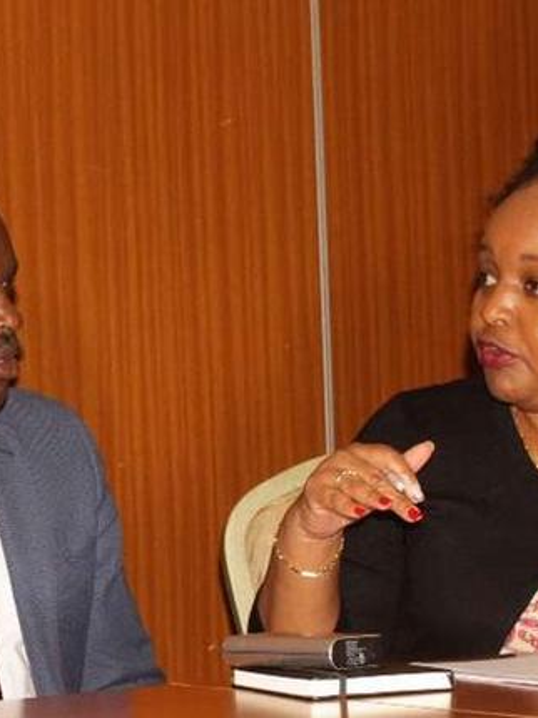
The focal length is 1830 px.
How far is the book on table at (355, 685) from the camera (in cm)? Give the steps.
Edge pixels: (231, 684), (453, 682)
Real size ≈ 27.9 cm
Size in pixels = √((453 - 231)² + (684 - 682)²) = 222 px
Depth = focal length × real size / size in pixels = 1830 × 27.9 / 222 = 230.0 cm
